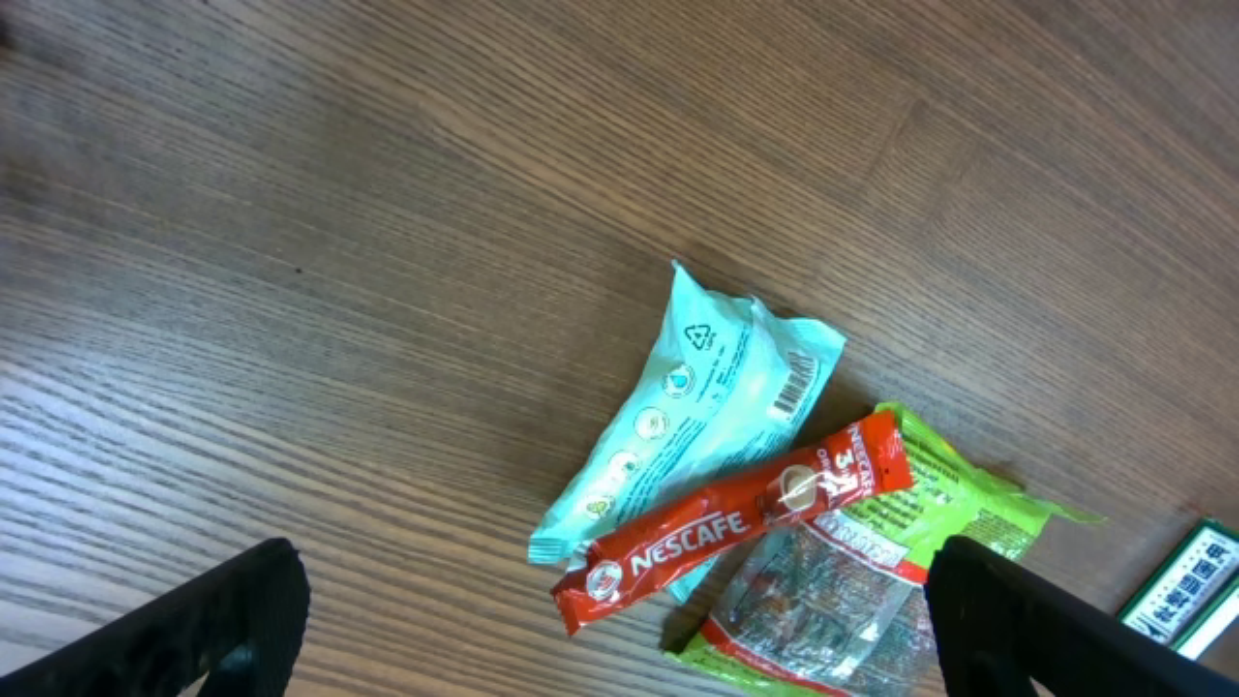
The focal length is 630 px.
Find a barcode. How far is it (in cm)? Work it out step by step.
Position in the image: (802, 364)
Endpoints: (784, 417), (804, 357)
Size in the image = √((804 - 784)² + (417 - 357)²) = 63 px
True size ≈ 2.5 cm
Distance from the camera = focal length × true size / size in the image = 630 × 2.5 / 63 = 25.0 cm
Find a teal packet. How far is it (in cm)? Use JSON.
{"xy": [717, 409], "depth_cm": 22.9}
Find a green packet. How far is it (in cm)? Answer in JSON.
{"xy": [815, 630], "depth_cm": 28.9}
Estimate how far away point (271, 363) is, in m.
0.220
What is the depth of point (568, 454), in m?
0.258
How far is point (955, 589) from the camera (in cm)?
8.8
